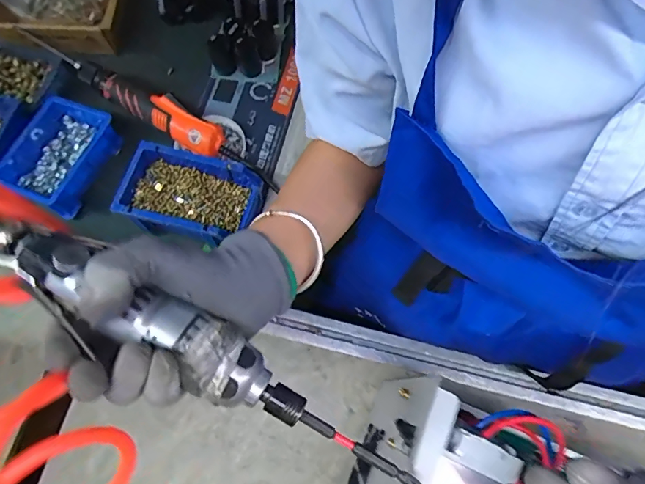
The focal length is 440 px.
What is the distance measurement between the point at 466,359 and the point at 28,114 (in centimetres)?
66.6

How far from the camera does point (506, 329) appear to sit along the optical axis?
0.416m

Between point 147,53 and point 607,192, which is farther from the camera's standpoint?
point 147,53

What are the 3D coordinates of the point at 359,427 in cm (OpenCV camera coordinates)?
(4.5, 22.6, 53.0)

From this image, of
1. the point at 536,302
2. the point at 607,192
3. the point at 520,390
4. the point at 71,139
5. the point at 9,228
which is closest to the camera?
the point at 607,192

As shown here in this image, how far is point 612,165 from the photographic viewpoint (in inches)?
8.19

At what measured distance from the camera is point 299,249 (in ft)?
1.061

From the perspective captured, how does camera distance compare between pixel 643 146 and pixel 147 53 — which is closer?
pixel 643 146

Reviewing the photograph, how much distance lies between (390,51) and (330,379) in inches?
16.34

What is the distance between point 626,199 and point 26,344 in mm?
646

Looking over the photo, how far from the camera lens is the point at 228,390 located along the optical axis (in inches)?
9.41

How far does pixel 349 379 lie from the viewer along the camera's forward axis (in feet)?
1.842

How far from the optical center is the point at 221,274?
0.877 ft

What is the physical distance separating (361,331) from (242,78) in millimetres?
424

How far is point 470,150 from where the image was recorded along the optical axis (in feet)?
0.840

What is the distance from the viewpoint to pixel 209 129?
1.910 ft

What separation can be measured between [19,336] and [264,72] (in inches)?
19.72

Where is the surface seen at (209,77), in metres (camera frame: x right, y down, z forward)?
(-0.176, -0.256, 0.676)

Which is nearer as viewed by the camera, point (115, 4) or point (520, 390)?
point (520, 390)

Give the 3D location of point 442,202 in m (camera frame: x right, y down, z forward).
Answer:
(0.084, -0.027, 0.305)

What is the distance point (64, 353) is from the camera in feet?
0.757

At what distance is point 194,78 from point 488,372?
599mm

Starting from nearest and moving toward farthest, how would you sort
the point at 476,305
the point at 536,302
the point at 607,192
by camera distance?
the point at 607,192 → the point at 536,302 → the point at 476,305
